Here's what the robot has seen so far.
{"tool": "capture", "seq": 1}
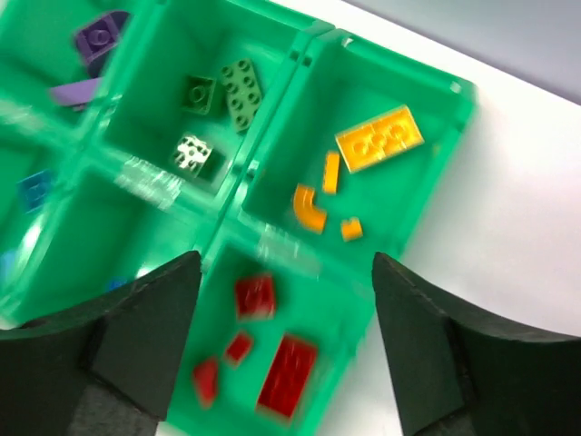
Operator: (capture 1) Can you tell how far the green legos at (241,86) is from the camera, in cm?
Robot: 32.1 centimetres
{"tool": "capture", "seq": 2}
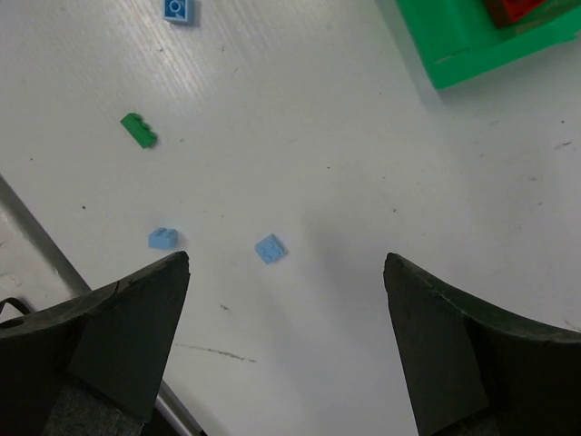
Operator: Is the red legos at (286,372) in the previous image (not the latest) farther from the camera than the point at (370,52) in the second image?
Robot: Yes
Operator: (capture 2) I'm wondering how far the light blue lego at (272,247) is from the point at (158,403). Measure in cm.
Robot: 19.0 centimetres
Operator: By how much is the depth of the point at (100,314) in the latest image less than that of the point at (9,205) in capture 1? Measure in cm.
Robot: 26.7 centimetres
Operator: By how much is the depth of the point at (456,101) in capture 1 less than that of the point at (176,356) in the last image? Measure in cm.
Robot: 4.6 centimetres
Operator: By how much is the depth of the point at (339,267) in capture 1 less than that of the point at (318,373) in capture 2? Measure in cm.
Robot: 7.6 centimetres
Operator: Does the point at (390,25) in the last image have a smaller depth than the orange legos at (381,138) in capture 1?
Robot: Yes
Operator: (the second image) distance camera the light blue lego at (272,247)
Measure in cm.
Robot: 26.9 centimetres
